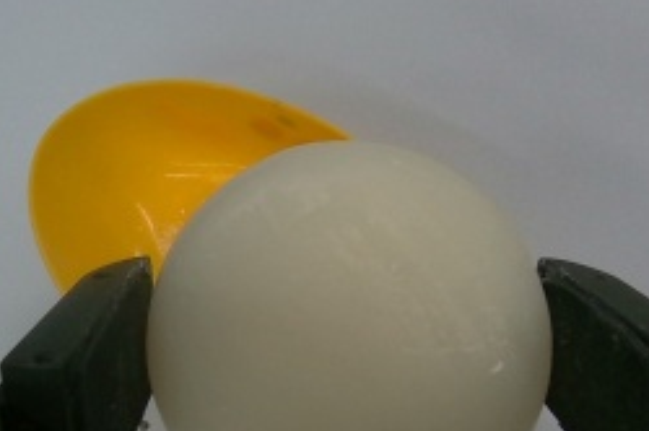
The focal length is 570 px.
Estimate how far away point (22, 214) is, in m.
0.21
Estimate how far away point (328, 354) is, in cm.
8.4
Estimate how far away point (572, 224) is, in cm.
17.5
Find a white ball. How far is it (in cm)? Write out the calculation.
Location: (349, 323)
Edges: (149, 344), (549, 344)
Apparent span = 549 − 149 = 400 px
Actual span ≈ 6.3 cm
Depth = focal length × actual span ÷ apparent span = 570 × 6.3 ÷ 400 = 9.0 cm
